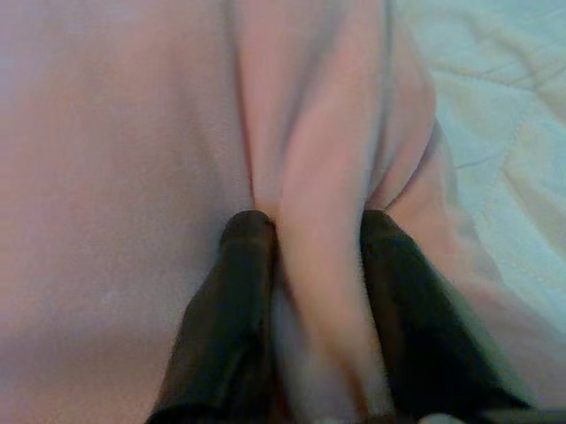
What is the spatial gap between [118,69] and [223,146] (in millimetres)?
33

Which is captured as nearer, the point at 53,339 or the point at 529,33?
the point at 53,339

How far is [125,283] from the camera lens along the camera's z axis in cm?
7.8

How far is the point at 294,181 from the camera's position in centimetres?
9.1

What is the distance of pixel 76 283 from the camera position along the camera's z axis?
0.075 m

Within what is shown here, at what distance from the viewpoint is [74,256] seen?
0.253 ft

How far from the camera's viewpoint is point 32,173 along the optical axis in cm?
8.1

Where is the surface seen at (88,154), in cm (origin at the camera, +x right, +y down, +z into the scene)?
(-4.6, -1.3, 8.5)

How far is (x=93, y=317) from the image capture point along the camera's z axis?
0.074 meters

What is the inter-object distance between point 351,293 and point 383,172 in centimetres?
4.7

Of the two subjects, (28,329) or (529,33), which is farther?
(529,33)

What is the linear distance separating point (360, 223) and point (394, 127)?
0.131ft

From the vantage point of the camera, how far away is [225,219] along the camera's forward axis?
0.094m

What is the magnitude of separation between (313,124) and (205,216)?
37 millimetres

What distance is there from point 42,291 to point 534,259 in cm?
14.4

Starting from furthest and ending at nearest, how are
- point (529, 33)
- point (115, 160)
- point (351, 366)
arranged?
point (529, 33) > point (115, 160) > point (351, 366)

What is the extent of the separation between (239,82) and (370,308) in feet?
0.224

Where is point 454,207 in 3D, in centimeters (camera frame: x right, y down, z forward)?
(5.7, -0.1, 12.0)

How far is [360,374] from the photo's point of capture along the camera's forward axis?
0.065 meters

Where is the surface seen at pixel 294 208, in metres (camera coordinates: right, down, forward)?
(0.003, 0.000, 0.088)

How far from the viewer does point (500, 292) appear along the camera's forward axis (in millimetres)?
104

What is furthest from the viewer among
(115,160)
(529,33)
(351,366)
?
(529,33)
